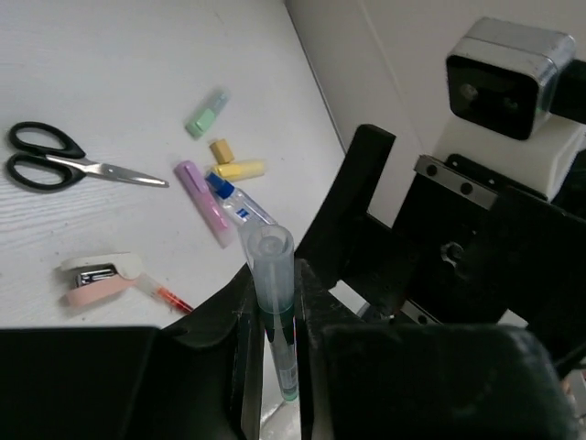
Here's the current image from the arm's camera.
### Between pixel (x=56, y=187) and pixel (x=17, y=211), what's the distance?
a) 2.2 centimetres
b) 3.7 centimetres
b) 3.7 centimetres

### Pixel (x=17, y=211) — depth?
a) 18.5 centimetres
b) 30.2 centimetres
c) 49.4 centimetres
b) 30.2 centimetres

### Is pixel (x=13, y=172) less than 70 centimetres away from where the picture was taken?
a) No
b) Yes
b) Yes

